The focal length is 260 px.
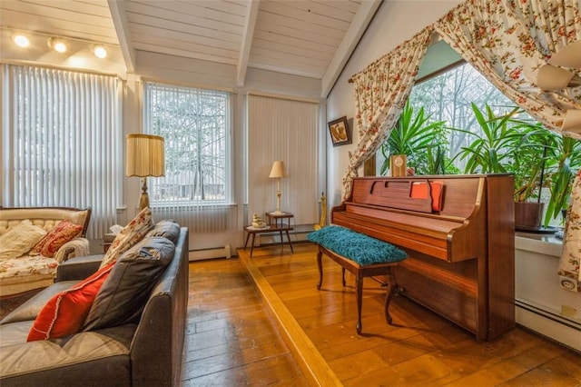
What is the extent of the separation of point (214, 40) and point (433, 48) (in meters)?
2.60

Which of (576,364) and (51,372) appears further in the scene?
(576,364)

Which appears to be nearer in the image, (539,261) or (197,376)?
(197,376)

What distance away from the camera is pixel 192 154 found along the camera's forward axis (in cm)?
358

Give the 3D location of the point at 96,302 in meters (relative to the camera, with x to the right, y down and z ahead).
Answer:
(-0.78, 0.44, 1.06)

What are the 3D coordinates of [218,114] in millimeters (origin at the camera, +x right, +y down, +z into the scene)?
(-1020, -1122, 3725)

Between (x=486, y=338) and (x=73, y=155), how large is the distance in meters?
4.26

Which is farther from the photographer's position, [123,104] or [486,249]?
[123,104]

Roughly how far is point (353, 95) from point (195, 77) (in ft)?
7.19

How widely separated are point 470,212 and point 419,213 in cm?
35

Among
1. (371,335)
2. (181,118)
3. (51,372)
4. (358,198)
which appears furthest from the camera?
(181,118)

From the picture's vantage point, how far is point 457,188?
72.2 inches

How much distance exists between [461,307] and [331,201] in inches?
101

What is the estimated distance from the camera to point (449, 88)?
292 centimetres

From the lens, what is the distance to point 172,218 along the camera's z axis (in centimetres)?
351

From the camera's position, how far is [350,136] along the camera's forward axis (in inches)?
147

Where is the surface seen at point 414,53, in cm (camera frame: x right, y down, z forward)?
(121, -137, 258)

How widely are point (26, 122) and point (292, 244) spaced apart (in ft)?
11.7

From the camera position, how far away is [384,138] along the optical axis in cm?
302

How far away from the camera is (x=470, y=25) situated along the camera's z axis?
81.0 inches

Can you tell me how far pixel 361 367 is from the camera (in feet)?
4.87

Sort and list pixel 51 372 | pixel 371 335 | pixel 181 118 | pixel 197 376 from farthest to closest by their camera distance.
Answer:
1. pixel 181 118
2. pixel 371 335
3. pixel 197 376
4. pixel 51 372

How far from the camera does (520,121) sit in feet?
6.88
